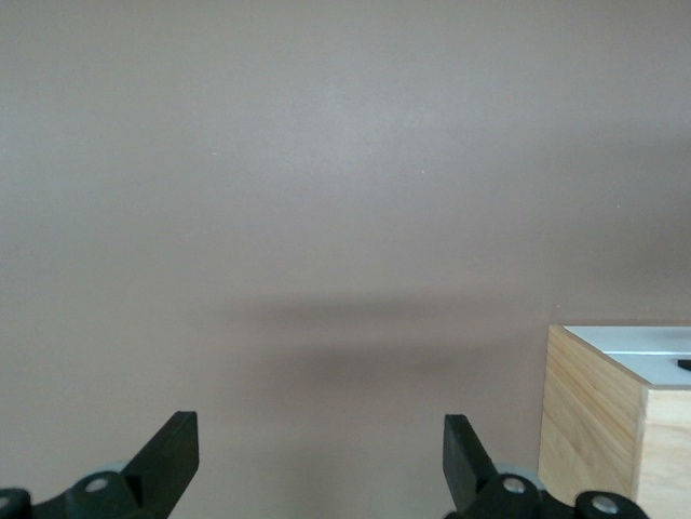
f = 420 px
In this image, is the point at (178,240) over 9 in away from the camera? yes
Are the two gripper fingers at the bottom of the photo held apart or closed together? The two gripper fingers are held apart.
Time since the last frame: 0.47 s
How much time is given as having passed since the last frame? The time since the last frame is 0.47 s.
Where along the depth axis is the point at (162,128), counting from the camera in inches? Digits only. 21.3
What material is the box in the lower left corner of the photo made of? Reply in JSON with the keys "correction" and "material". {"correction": "The box is in the lower right corner, not the lower left.", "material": "wood"}
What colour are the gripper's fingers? The gripper's fingers are black.
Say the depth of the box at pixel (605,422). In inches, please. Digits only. 16.7
